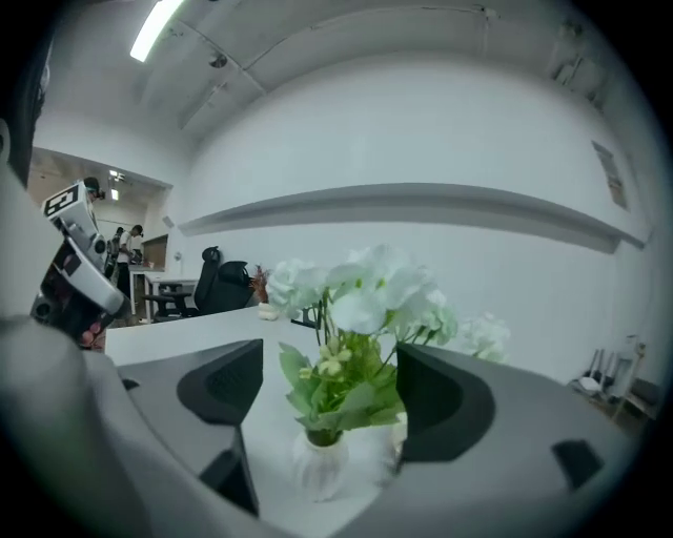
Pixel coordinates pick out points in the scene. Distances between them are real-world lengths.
The distance of pixel (191, 285) from pixel (208, 261) is about 514 millimetres.
The distance of pixel (300, 247) from pixel (319, 159) is about 590 millimetres.
The distance of pixel (342, 200) from pixel (396, 232) is about 399 millimetres.
Pixel (396, 232) appears at a camera distance of 830 millimetres.
In the depth comparison of pixel (277, 323) and pixel (191, 285), the closer one is pixel (277, 323).
